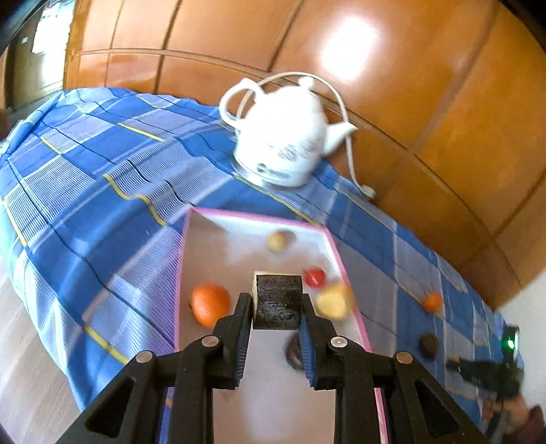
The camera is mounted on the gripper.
> If you measured straight from the wooden wall at (381,82) to the dark fruit at (293,351) with a ruler, what would you get?
A: 165.1 centimetres
B: 52.0 centimetres
C: 29.2 centimetres
D: 92.7 centimetres
B
> Tell me the distance between the white electric kettle at (283,147) and the pink-rimmed white tray at (217,239).
A: 17.5 centimetres
B: 29.1 centimetres
A
> Give an estimate of the distance between the small tan fruit at (278,241) and the red fruit at (316,277).
A: 6.3 centimetres
B: 2.9 centimetres
C: 13.7 centimetres
A
> More than 20 centimetres between the camera and the white electric kettle at (283,147)?
A: Yes
B: No
A
> depth of the wooden wall at (381,82)
A: 69.2 centimetres
B: 130.0 centimetres
C: 36.8 centimetres
C
> How far is the red fruit at (316,277) from where the picture was taken?
A: 13.5 centimetres
B: 24.7 centimetres
C: 7.4 centimetres
B
> distance from camera to the dark fruit at (293,351)?
A: 17.2 centimetres
B: 11.2 centimetres
A
